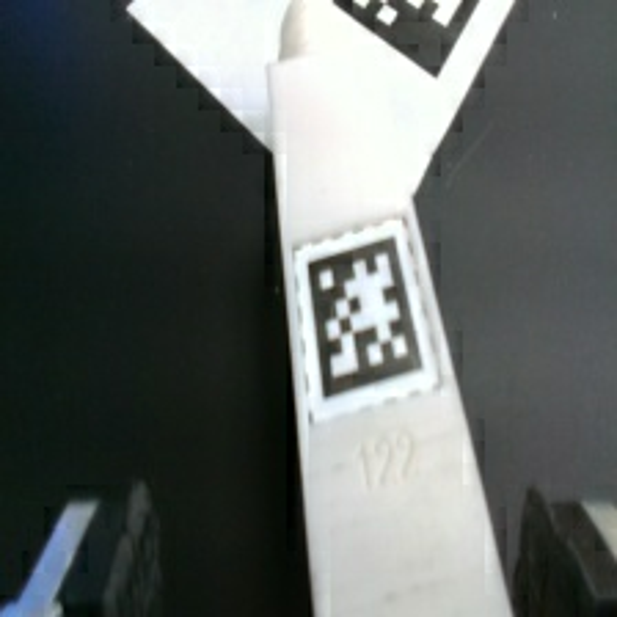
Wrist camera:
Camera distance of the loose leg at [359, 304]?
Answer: 0.088 m, roughly.
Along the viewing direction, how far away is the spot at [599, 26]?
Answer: That's 0.163 m.
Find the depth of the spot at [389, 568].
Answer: 0.070 m from the camera.
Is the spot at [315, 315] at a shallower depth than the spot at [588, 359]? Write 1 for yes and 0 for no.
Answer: 1
